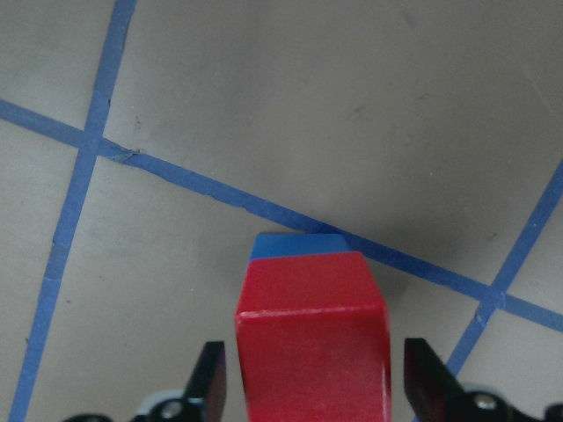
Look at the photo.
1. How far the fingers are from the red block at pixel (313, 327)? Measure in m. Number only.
0.036
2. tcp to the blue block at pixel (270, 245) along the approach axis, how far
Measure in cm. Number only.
4.7
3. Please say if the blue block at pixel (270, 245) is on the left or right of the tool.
left
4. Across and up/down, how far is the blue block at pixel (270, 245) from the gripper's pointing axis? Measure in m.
0.019 left and 0.037 up
